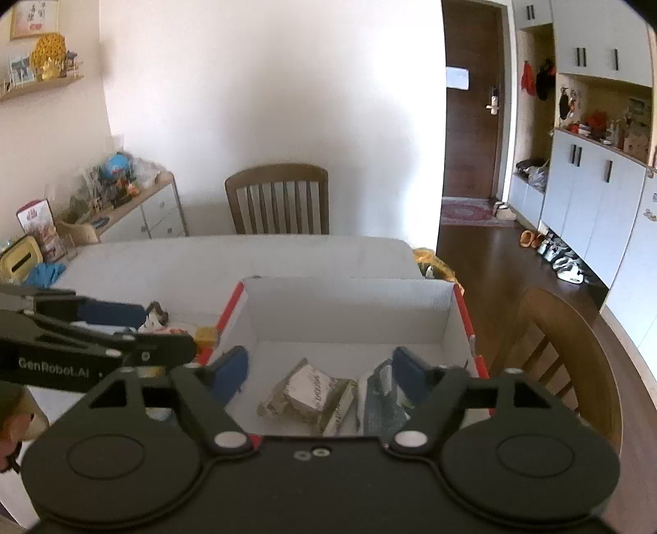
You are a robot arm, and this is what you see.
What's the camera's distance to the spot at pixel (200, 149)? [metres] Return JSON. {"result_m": 1.240}
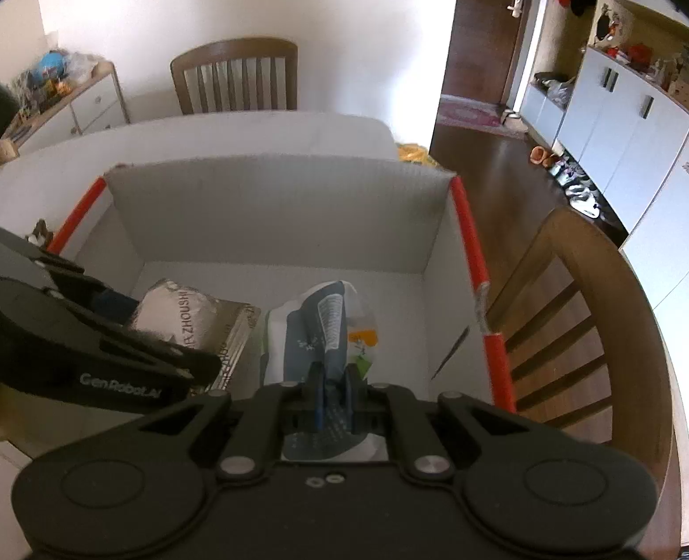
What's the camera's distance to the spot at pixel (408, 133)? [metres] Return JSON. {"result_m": 1.216}
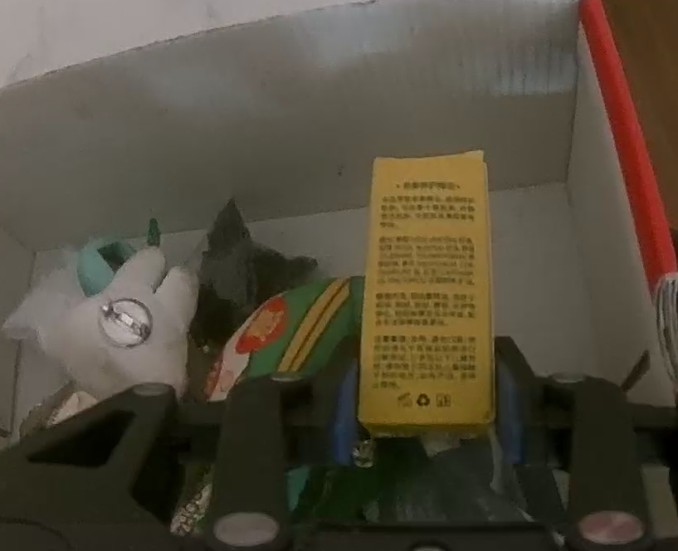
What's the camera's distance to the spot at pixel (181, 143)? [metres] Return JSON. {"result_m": 0.229}
